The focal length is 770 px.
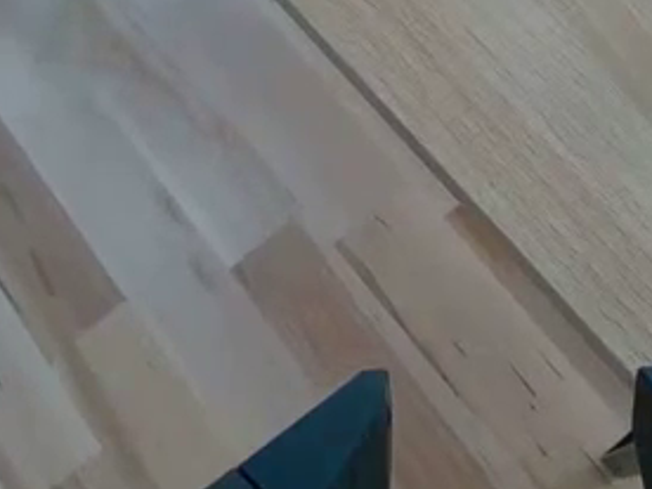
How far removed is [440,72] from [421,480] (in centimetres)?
18.3

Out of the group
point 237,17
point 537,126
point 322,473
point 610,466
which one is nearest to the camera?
point 322,473

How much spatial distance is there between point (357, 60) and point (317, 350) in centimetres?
16.4

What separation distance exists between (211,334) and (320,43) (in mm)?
174

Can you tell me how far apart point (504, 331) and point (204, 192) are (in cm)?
15.6

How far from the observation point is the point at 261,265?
14.13 inches

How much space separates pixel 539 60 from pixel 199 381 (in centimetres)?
21.5

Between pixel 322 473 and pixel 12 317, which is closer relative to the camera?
pixel 322 473

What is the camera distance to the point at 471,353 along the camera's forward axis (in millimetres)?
327

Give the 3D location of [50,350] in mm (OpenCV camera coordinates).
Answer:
(-121, 48, 366)

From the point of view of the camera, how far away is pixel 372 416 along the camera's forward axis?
3.44 inches

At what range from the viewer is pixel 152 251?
37.2 centimetres

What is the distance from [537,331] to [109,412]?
190mm

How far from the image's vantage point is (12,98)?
413 millimetres

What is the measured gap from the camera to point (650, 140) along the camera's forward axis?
185 millimetres

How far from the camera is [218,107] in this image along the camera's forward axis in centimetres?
38.9

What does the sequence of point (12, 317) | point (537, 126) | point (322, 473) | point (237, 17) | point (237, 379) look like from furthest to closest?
point (237, 17) > point (12, 317) > point (237, 379) > point (537, 126) > point (322, 473)

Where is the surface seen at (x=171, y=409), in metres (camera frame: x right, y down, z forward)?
(-0.066, 0.072, 0.346)

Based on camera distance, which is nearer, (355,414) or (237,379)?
(355,414)

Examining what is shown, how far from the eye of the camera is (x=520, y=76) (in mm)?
198

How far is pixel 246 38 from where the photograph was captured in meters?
0.398

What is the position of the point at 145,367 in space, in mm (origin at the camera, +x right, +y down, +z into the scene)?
(-78, 55, 355)

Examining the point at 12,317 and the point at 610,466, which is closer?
the point at 610,466
